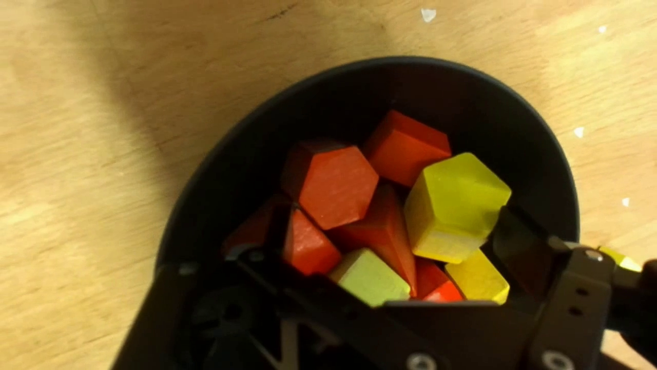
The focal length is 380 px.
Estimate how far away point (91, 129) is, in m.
0.16
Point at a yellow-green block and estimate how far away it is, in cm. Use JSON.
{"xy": [459, 194], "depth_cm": 16.2}
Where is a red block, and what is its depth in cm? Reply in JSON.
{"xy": [407, 145], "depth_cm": 16.5}
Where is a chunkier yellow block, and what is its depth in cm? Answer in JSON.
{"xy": [482, 284], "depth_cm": 18.4}
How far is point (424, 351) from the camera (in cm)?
7.0
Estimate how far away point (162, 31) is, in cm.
15.9
